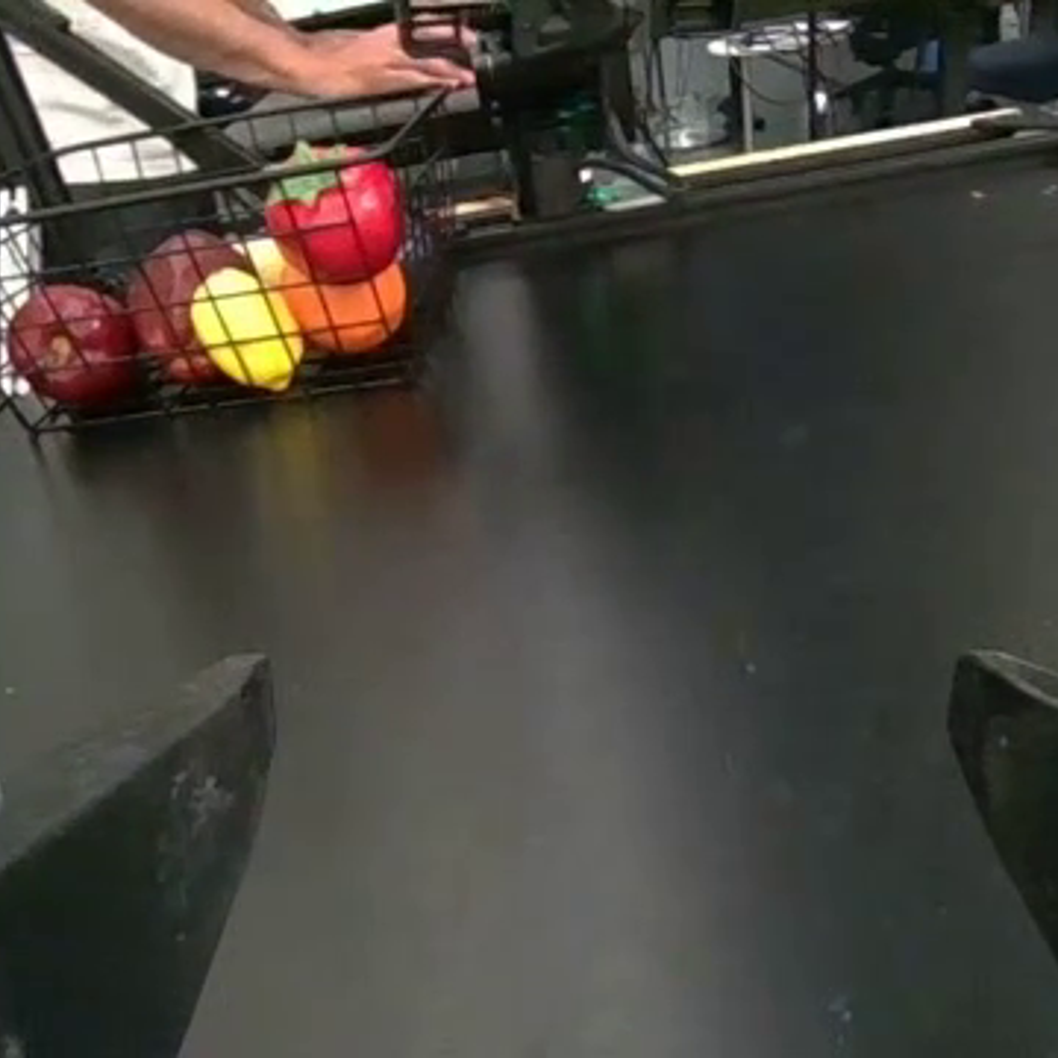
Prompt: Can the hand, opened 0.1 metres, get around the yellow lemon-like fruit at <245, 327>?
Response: yep

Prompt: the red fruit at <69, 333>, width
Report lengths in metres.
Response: ~0.071 metres

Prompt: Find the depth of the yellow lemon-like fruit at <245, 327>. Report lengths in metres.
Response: ~0.512 metres

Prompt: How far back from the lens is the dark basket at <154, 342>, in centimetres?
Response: ~53.8 centimetres

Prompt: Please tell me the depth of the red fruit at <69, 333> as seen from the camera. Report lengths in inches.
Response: ~20.8 inches

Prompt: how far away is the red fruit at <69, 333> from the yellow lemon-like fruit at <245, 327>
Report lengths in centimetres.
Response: ~10.6 centimetres

